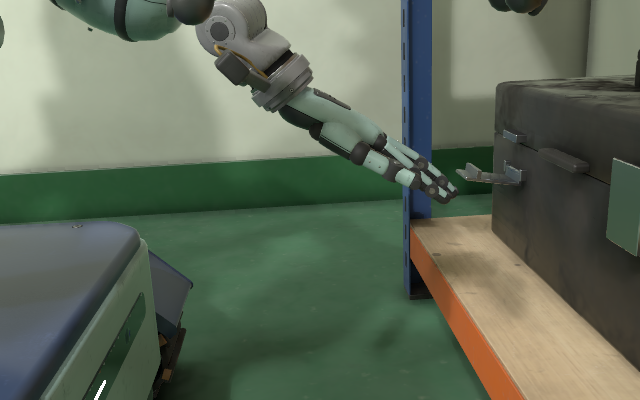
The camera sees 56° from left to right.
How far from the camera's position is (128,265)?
17.63 inches

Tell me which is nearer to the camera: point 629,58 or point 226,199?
point 629,58

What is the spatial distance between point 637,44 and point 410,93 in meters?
0.532

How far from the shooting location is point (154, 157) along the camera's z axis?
120.7 centimetres

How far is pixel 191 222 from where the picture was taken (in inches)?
45.90

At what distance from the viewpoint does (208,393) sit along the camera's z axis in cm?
60.6

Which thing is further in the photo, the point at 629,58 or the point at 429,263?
the point at 629,58

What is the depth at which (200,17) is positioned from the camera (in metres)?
0.214

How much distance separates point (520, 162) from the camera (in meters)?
0.617

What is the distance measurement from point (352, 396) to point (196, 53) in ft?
2.584

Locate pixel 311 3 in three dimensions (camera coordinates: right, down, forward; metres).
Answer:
(-0.016, -0.374, 1.147)

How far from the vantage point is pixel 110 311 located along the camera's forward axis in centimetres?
38.8

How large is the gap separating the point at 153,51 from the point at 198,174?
0.252 meters

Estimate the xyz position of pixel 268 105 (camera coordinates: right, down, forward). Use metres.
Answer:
(-0.049, -0.090, 0.575)

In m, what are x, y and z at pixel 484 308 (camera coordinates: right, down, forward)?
(0.146, 0.097, 0.536)

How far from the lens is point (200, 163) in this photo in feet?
3.965

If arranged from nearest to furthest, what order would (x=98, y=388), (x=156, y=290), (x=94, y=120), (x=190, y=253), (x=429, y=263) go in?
(x=98, y=388), (x=156, y=290), (x=429, y=263), (x=190, y=253), (x=94, y=120)

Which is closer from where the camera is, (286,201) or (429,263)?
(429,263)

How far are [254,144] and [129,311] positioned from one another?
803 mm

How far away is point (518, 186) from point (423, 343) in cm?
20.5

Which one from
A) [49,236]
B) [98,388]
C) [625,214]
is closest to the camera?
[98,388]

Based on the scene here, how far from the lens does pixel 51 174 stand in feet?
3.923

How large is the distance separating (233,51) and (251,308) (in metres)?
0.379
